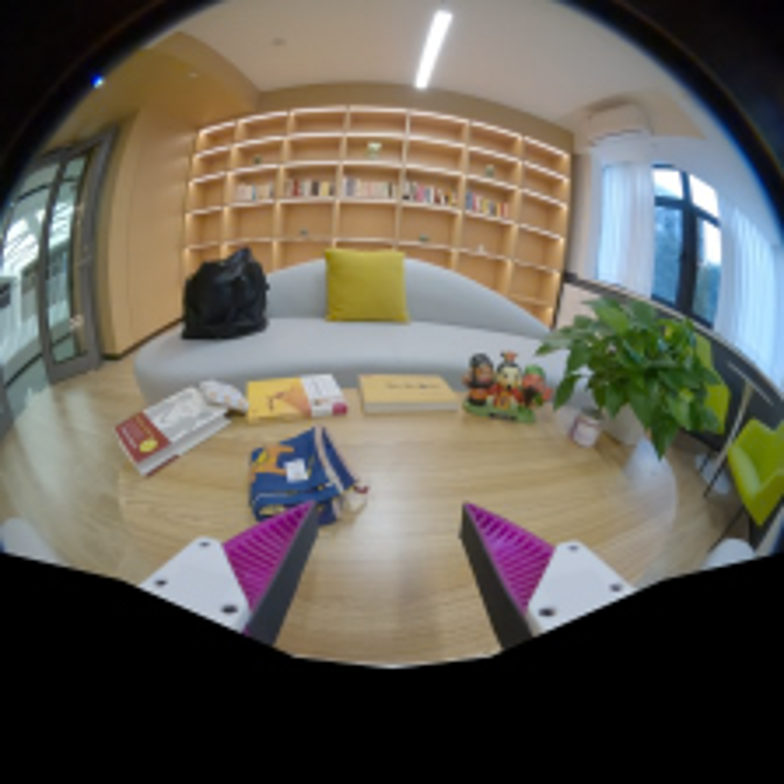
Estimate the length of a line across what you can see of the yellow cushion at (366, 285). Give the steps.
True size ≈ 37.5 cm
Opposite edges: (327, 285), (404, 285)
Size in the image = 404 − 327 = 77 px
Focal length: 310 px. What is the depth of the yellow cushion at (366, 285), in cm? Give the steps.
Depth = focal length × true size ÷ size in the image = 310 × 37.5 ÷ 77 = 151.0 cm
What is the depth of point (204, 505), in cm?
34.6
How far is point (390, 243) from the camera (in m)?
2.649
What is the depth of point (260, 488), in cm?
35.6
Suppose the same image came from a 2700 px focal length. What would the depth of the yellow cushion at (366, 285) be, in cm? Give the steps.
Depth = focal length × true size ÷ size in the image = 2700 × 37.5 ÷ 77 = 1314.9 cm
